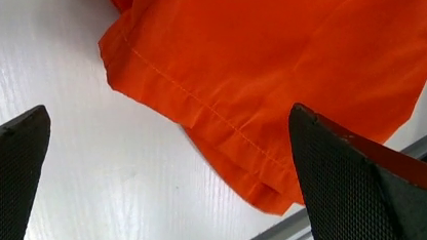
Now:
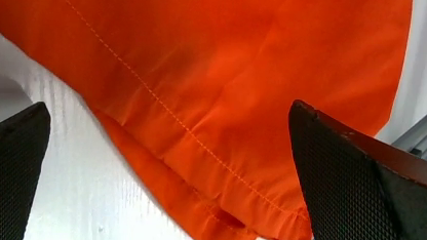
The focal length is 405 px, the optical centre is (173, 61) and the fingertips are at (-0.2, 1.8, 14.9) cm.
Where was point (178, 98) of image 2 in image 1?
[229, 109]
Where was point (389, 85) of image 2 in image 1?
[413, 88]
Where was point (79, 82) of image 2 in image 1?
[166, 110]
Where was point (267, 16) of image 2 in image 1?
[302, 42]
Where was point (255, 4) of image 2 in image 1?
[294, 34]
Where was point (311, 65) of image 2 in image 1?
[343, 74]
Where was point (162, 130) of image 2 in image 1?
[217, 131]
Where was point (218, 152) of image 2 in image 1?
[258, 143]
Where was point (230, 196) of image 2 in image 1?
[266, 173]
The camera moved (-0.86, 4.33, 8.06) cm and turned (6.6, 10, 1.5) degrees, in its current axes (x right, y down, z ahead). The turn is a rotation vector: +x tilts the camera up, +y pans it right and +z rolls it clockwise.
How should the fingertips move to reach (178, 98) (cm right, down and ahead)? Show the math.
In image 1: (229, 109)
Lens distortion: small
Without the rotation = (229, 109) rotated by (-6.6, -10, -1.5) degrees = (160, 156)
Parallax in y = 156 - 98 = 58 px
Pixels from centre = 156 - 61 = 95 px
Depth = (focal length * move down - pixels from centre * move ahead) / parallax = (405 * 4.33 - 95 * 8.06) / 58 = (1753.65 - 765.7) / 58 = 987.95 / 58 = 17.0 cm
Right of the camera = (x - centre x) * depth / focal length = (178 - 173) * 17.0 / 405 = 0.2 cm
Down from the camera = (y - centre y) * depth / focal length = (98 - 61) * 17.0 / 405 = 1.6 cm
From the fingertips = (right, down, depth) - fingertips = (0.2, 1.6, 17.0) - (-0.2, 1.8, 14.9) = (0.4, -0.2, 2.1) cm
If I closed now, would that point be between the fingertips? maybe
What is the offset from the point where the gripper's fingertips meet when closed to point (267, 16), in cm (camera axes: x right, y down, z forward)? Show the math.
In image 1: (302, 42)
Lens distortion: small
Without the rotation = (302, 42) rotated by (-6.6, -10, -1.5) degrees = (228, 86)
Parallax in y = 86 - 16 = 70 px
Pixels from centre = 86 - 61 = 25 px
Depth = (focal length * move down - pixels from centre * move ahead) / parallax = (405 * 4.33 - 25 * 8.06) / 70 = (1753.65 - 201.5) / 70 = 1552.15 / 70 = 22.2 cm
Right of the camera = (x - centre x) * depth / focal length = (267 - 173) * 22.2 / 405 = 5.2 cm
Down from the camera = (y - centre y) * depth / focal length = (16 - 61) * 22.2 / 405 = -2.5 cm
From the fingertips = (right, down, depth) - fingertips = (5.2, -2.5, 22.2) - (-0.2, 1.8, 14.9) = (5.4, -4.3, 7.3) cm
If I closed now, would that point be between the fingertips? no
